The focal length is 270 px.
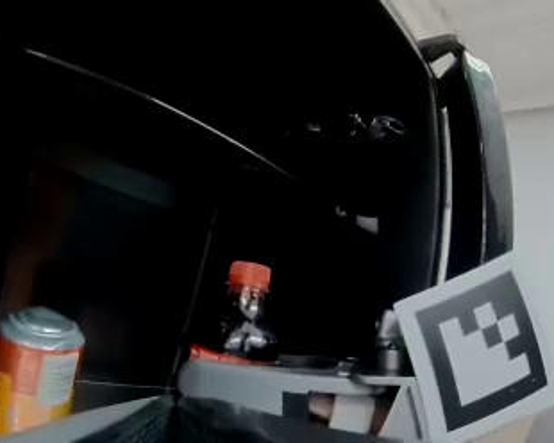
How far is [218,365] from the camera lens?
13.2 cm

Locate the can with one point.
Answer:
(33, 370)

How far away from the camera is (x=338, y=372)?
0.131 meters

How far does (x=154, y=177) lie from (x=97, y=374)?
0.991 ft

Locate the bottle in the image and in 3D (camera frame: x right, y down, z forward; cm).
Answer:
[247,315], at (-1.8, 6.3, 17.8)

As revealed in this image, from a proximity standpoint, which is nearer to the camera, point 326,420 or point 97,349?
point 326,420

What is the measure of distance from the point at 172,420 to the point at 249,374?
51mm

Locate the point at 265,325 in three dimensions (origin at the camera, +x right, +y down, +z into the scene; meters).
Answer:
(-0.005, 0.070, 0.178)

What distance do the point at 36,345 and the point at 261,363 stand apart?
0.472 ft

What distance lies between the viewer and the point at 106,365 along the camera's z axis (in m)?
0.287

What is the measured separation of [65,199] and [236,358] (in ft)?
0.960

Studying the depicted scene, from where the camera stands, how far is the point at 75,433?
0.163 feet

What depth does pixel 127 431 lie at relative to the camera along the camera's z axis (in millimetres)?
59

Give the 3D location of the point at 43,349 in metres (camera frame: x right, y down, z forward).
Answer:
(-0.134, 0.076, 0.107)

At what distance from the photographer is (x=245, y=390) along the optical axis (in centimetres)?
12.2

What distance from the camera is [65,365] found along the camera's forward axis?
4.57 inches

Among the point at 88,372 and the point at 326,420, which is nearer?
the point at 326,420

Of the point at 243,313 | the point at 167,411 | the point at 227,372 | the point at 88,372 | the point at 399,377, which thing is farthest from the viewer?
the point at 88,372

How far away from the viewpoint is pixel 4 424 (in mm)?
77
